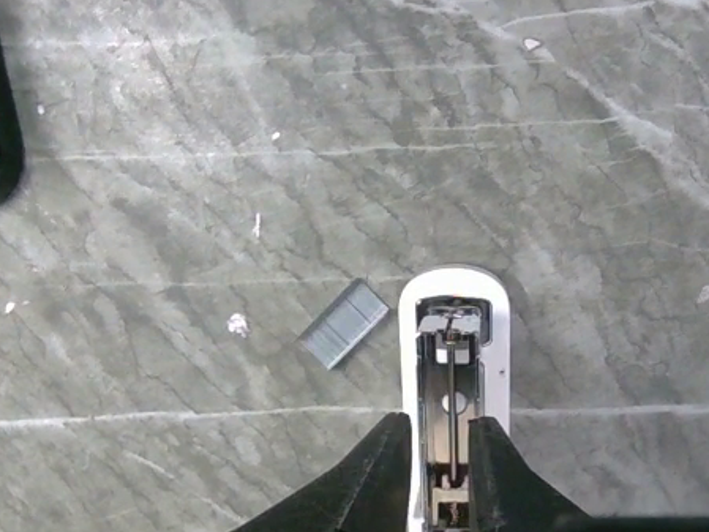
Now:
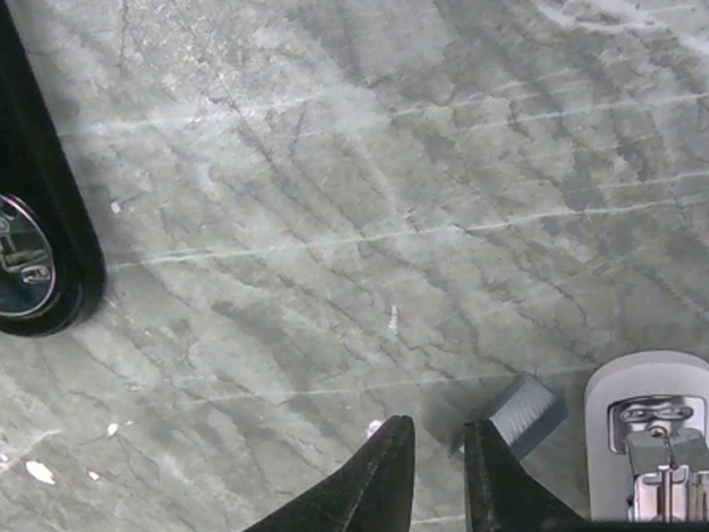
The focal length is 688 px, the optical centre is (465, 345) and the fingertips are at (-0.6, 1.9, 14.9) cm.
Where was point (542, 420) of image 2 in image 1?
[370, 322]
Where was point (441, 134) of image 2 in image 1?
[303, 76]
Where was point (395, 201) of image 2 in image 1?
[265, 126]
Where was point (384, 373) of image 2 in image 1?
[246, 271]
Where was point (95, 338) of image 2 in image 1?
[7, 222]
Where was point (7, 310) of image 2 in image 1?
out of view
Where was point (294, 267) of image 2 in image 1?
[181, 173]
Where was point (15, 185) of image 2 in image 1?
out of view
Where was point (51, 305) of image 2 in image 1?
out of view
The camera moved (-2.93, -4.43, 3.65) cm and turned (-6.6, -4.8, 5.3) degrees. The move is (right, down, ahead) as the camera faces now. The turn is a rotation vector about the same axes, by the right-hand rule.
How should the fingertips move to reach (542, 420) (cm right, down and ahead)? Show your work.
Same point in image 1: (370, 322)
Lens distortion: small
Without the rotation = (370, 322) rotated by (6.6, 4.8, -5.3) degrees = (422, 249)
Parallax in y = 249 - 420 = -171 px
Pixels from centre = 249 - 345 = -96 px
Depth = (focal length * move down - pixels from centre * move ahead) / parallax = (688 * (-4.43) - (-96) * 3.65) / (-171) = (-3047.84 - (-350.4)) / (-171) = -2697.44 / (-171) = 15.8 cm
Right of the camera = (x - centre x) * depth / focal length = (542 - 465) * 15.8 / 688 = 1.8 cm
Down from the camera = (y - centre y) * depth / focal length = (420 - 345) * 15.8 / 688 = 1.7 cm
From the fingertips = (right, down, depth) - fingertips = (1.8, 1.7, 15.8) - (-0.6, 1.9, 14.9) = (2.4, -0.2, 0.9) cm
Would the fingertips close on that exact spot? maybe
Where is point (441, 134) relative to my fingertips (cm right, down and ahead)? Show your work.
Same point in image 1: (303, 76)
Lens distortion: small
Without the rotation = (303, 76) rotated by (6.6, 4.8, -5.3) degrees = (327, 0)
Parallax in y = 0 - 134 = -134 px
Pixels from centre = 0 - 345 = -345 px
Depth = (focal length * move down - pixels from centre * move ahead) / parallax = (688 * (-4.43) - (-345) * 3.65) / (-134) = (-3047.84 - (-1259.25)) / (-134) = -1788.59 / (-134) = 13.3 cm
Right of the camera = (x - centre x) * depth / focal length = (441 - 465) * 13.3 / 688 = -0.5 cm
Down from the camera = (y - centre y) * depth / focal length = (134 - 345) * 13.3 / 688 = -4.1 cm
From the fingertips = (right, down, depth) - fingertips = (-0.5, -4.1, 13.3) - (-0.6, 1.9, 14.9) = (0.1, -6.0, -1.6) cm
Would the fingertips close on that exact spot? no
